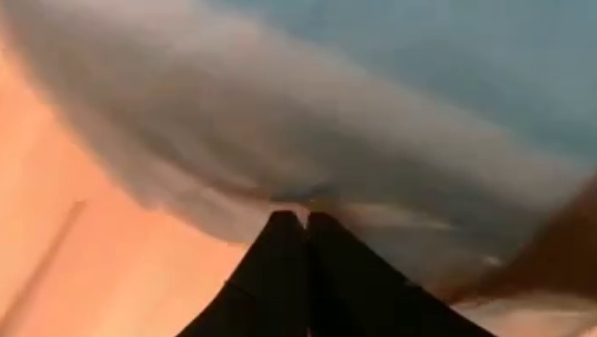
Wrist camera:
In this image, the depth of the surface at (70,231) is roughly 31.1 centimetres.
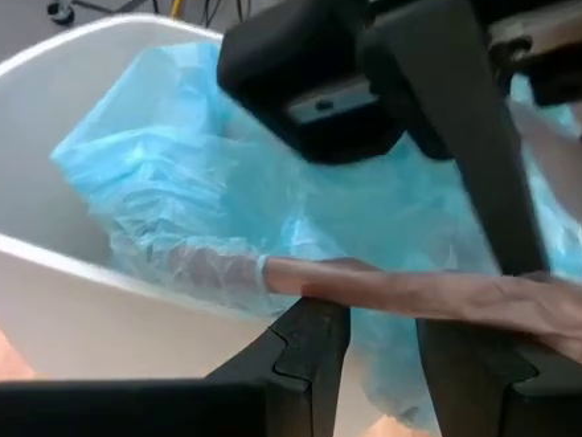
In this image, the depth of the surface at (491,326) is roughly 7.1 centimetres.
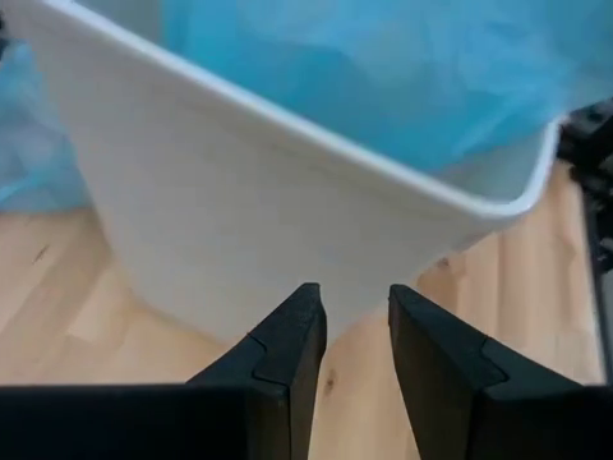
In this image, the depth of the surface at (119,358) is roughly 34.5 centimetres.
